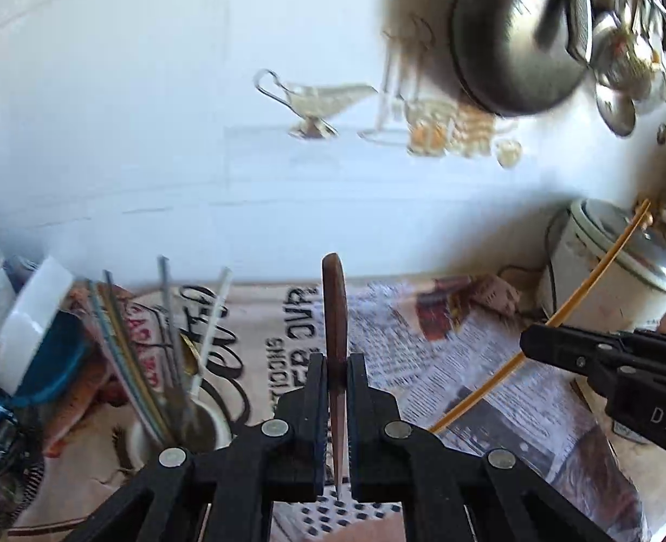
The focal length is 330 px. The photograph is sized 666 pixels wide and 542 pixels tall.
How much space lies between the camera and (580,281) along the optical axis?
400mm

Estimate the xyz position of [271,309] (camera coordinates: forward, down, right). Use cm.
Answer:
(47.4, 5.5, -8.8)

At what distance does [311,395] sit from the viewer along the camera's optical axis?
9.4cm

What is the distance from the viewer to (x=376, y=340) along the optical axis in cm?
45.9

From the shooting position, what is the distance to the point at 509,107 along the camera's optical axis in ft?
1.060

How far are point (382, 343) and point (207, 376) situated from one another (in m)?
0.241

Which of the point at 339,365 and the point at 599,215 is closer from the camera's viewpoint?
the point at 339,365

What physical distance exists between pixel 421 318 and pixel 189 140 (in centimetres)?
40.7

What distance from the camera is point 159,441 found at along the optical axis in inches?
9.49

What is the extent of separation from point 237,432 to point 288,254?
237 mm

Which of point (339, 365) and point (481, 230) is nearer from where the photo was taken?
point (339, 365)

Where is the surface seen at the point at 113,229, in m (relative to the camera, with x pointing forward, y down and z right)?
(0.361, -0.056, -0.283)

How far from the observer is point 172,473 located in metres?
0.060

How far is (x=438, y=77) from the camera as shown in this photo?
33.2 centimetres

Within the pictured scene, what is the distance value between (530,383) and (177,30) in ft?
2.048

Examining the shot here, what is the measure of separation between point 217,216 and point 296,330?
0.623 ft

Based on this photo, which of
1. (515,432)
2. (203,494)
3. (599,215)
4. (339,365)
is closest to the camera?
(203,494)

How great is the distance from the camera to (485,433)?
0.344m

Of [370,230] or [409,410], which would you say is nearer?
[409,410]

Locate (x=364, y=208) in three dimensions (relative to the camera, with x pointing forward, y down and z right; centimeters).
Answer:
(42.7, -8.1, 4.1)

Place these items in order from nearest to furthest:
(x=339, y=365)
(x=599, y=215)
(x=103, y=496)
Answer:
1. (x=339, y=365)
2. (x=103, y=496)
3. (x=599, y=215)

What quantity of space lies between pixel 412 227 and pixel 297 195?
0.170 meters

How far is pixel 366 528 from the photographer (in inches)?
10.04
